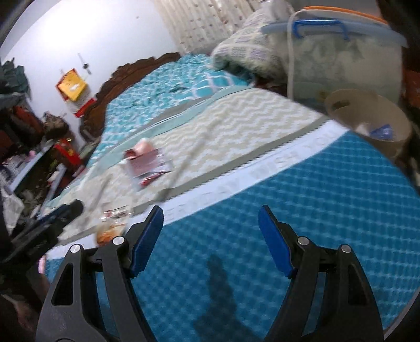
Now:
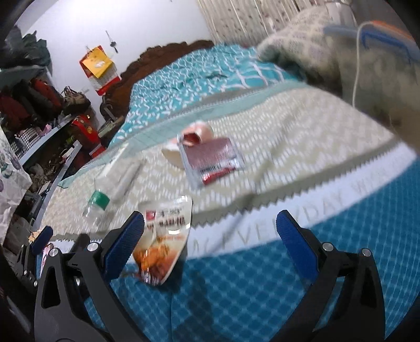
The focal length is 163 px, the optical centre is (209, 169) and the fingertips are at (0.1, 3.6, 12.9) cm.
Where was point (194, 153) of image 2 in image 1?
[134, 164]
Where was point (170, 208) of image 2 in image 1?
[120, 206]
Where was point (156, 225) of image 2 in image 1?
[111, 219]
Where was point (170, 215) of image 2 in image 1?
[120, 211]
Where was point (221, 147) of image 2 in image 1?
[153, 157]
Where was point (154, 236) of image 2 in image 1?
[108, 225]
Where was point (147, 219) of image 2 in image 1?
[106, 216]
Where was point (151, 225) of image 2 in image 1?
[108, 219]
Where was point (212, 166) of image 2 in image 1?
[147, 173]
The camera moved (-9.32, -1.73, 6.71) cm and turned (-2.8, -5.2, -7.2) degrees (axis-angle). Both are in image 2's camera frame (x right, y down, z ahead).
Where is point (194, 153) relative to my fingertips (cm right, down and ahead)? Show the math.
Match in image 1: (134, 164)
Lens distortion: too large to triangulate
Depth ≈ 23.4 cm
Right of the camera = (x - centre x) × depth / focal length = (194 - 209) × 23.4 / 163 = -2.2 cm
Down from the camera = (y - centre y) × depth / focal length = (153 - 169) × 23.4 / 163 = -2.3 cm
From the fingertips = (right, down, depth) - fingertips = (-2.2, -2.3, 23.4) - (0.1, 3.6, 12.9) = (-2.3, -5.9, 10.5) cm
Between the fingers? no
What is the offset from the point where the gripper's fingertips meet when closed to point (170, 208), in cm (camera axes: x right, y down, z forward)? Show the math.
Match in image 1: (120, 206)
Lens distortion: too large to triangulate
Depth ≈ 21.0 cm
Right of the camera ≈ -5.3 cm
Down from the camera ≈ 5.3 cm
From the fingertips = (right, down, depth) - fingertips = (-5.3, 5.3, 21.0) - (0.1, 3.6, 12.9) = (-5.4, 1.7, 8.1) cm
Between the fingers? no
